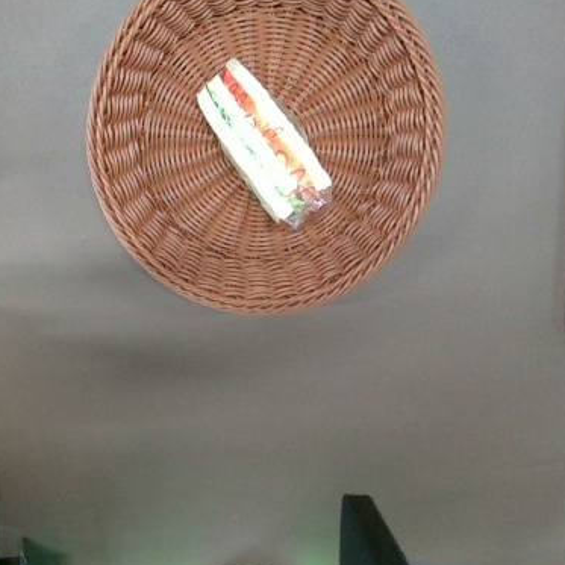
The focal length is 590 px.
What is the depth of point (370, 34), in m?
0.470
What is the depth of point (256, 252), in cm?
55.6
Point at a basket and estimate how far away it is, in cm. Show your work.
Location: (318, 28)
Edge pixels: (88, 128), (443, 128)
Apparent span = 443 − 88 = 355 px
True span ≈ 28.9 cm
Depth = focal length × true span ÷ apparent span = 590 × 28.9 ÷ 355 = 48.0 cm
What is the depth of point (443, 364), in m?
0.602
